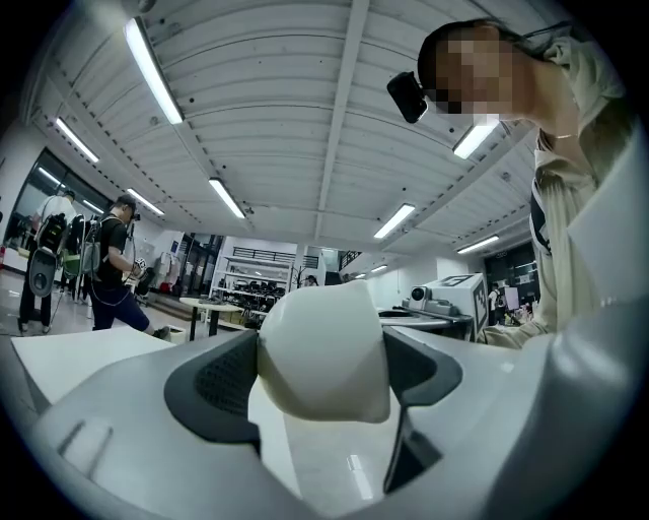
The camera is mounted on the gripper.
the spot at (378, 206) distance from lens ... 282.4 centimeters
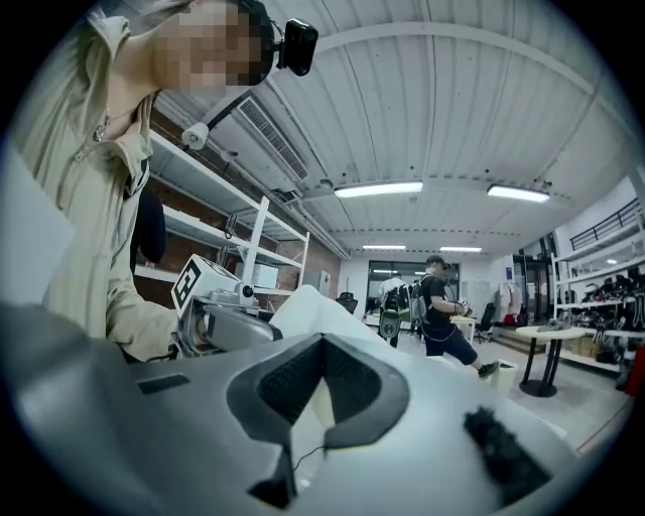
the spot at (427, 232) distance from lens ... 340.8 centimeters
